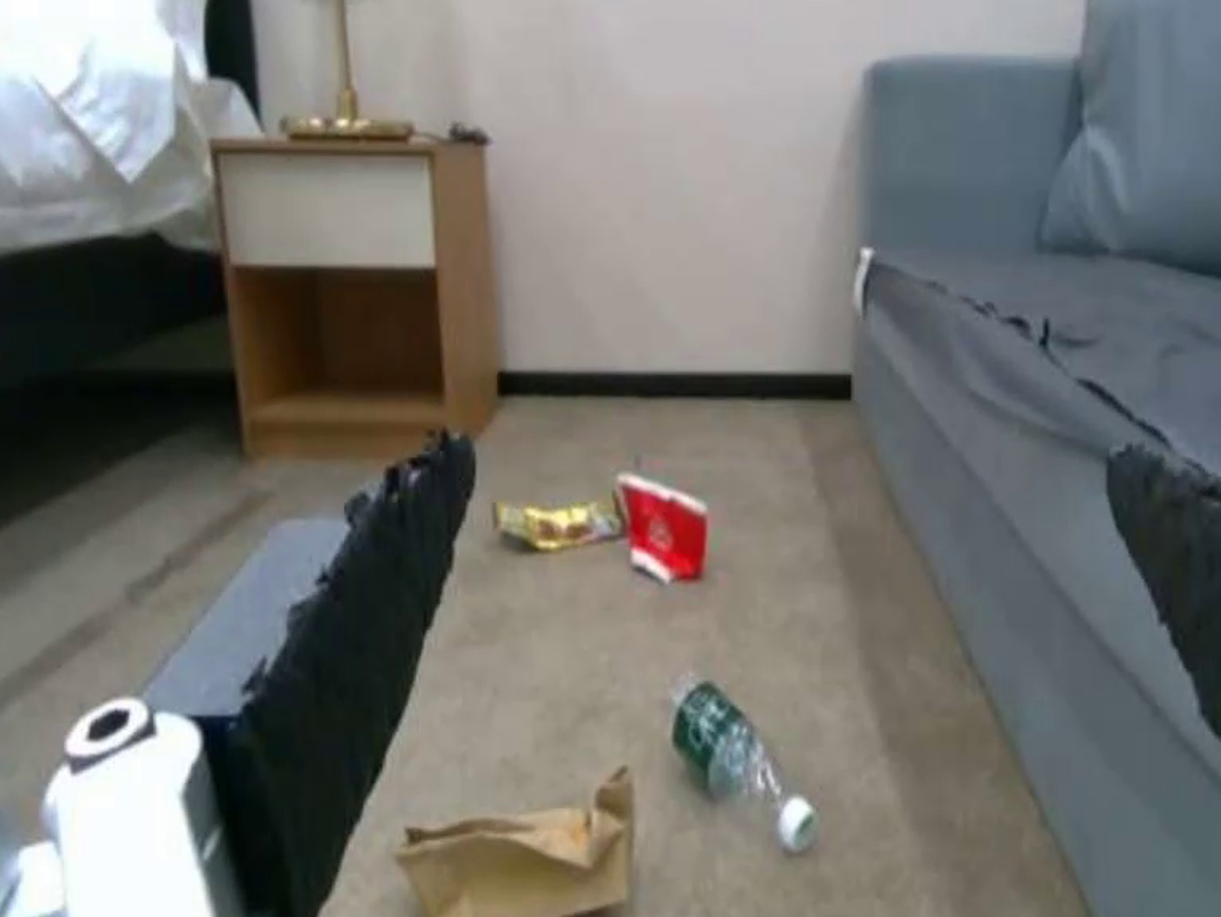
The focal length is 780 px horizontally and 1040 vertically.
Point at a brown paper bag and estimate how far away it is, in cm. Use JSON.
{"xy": [490, 876], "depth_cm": 60.2}
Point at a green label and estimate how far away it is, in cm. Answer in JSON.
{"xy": [703, 721], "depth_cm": 72.9}
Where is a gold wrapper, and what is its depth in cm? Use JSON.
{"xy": [544, 530], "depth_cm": 119.2}
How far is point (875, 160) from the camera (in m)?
1.615
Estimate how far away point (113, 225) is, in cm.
116.3
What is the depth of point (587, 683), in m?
0.895
